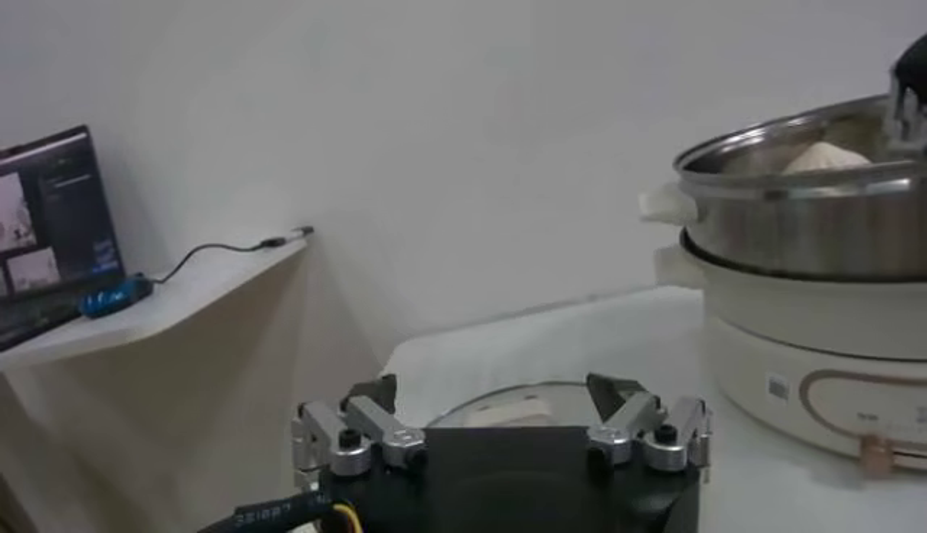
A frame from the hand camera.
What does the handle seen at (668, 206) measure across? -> about 1.9 in
